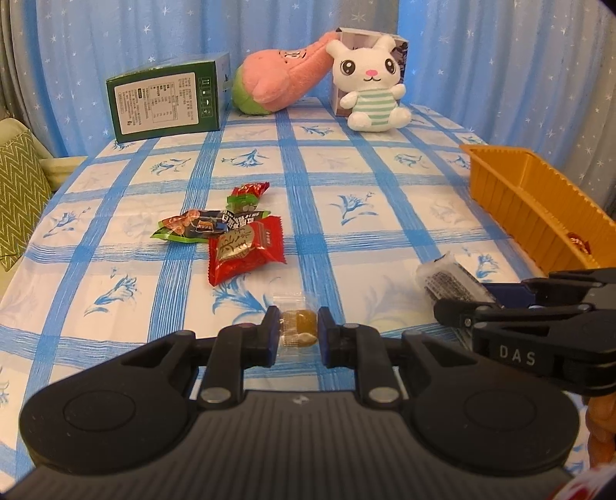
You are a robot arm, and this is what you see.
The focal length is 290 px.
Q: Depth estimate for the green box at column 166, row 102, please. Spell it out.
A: Forty-one centimetres
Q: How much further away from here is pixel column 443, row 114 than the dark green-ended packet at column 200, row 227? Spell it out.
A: Forty-six centimetres
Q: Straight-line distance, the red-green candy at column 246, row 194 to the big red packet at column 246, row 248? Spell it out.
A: Eight centimetres
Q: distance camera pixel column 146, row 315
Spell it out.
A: Twenty centimetres
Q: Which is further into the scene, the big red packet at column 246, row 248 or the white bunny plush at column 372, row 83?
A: The white bunny plush
